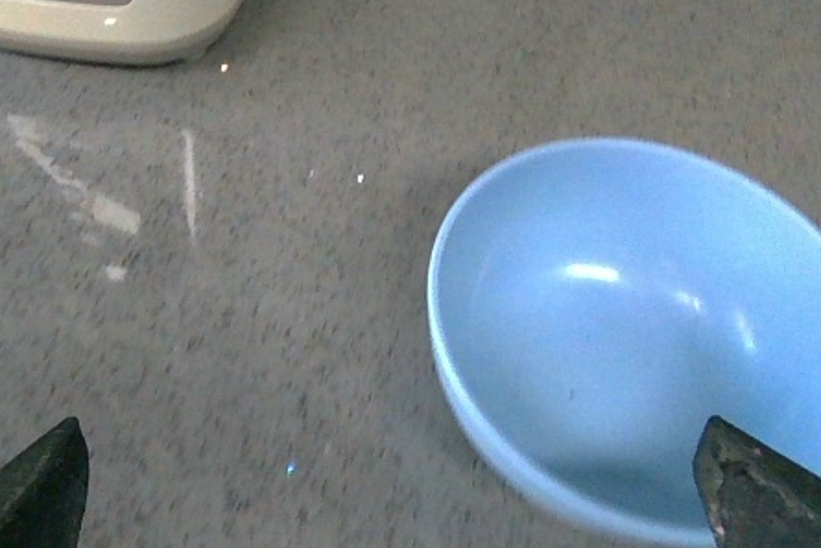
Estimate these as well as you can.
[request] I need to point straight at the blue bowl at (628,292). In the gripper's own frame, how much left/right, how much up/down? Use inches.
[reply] right: 4.2 in, down: 2.5 in
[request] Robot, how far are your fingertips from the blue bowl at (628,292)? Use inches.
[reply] 7.7 in
